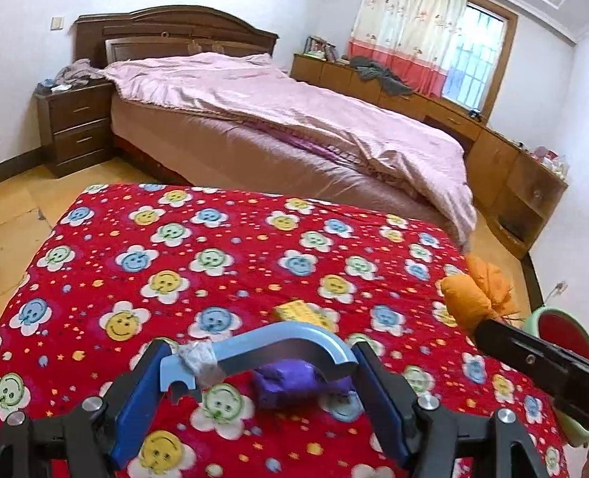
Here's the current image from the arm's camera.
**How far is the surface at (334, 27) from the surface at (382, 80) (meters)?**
Around 1.105 m

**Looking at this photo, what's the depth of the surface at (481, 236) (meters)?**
Around 2.072 m

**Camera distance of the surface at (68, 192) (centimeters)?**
Around 118.3 cm

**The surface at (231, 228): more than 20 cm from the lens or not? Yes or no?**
Yes

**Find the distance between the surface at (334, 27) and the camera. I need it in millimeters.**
Around 3035 mm

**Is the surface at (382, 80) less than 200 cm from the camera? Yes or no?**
No

